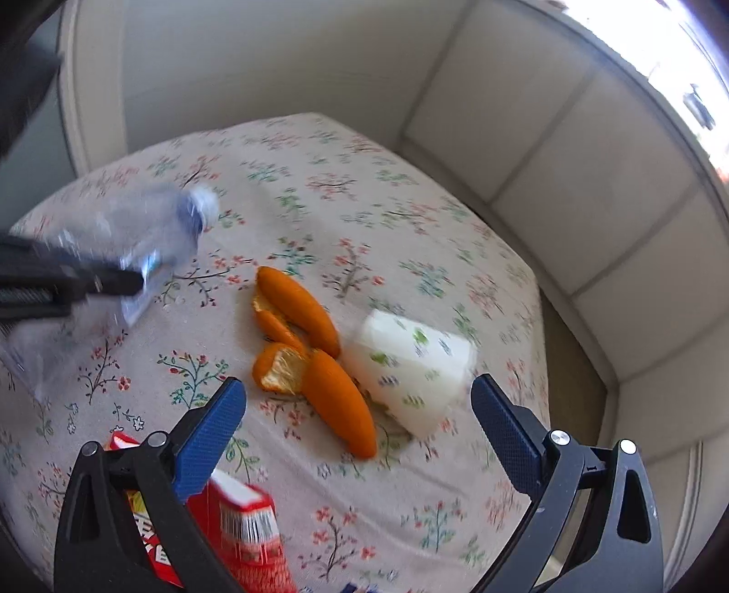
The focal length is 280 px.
<question>The flowered tablecloth at 410,219 is how far from the camera? Use millimeters.</question>
<answer>294</answer>
<question>Judging by depth only, is the red snack packet at 246,525 nearer to the viewer than the tipped white paper cup at 410,370?</question>
<answer>yes</answer>
<question>What depth would a depth sensor at the camera report for pixel 281,480? Use millimeters.</question>
<answer>142</answer>
